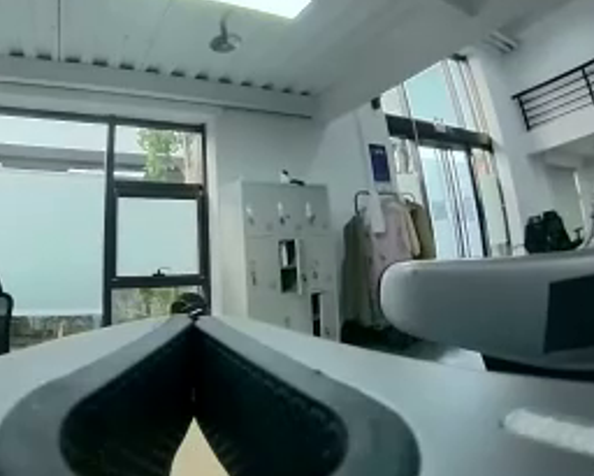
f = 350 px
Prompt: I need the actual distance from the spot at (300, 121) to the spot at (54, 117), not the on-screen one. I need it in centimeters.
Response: The real-world distance between the spot at (300, 121) and the spot at (54, 117) is approximately 248.0 cm.

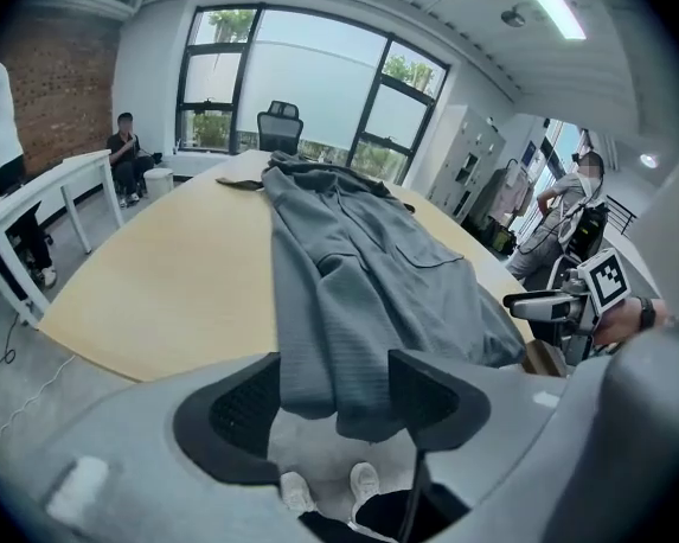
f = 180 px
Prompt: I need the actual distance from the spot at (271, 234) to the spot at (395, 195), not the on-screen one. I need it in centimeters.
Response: The real-world distance between the spot at (271, 234) and the spot at (395, 195) is approximately 65.4 cm.

